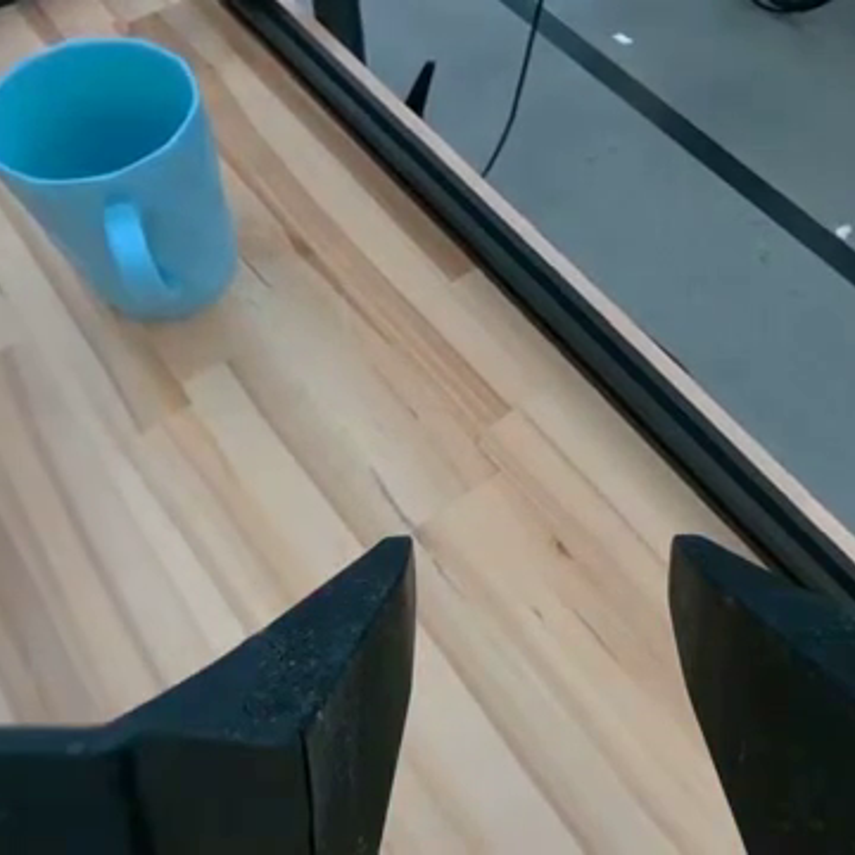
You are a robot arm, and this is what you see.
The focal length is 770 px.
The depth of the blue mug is 14.2 inches.
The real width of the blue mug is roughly 3.1 inches.
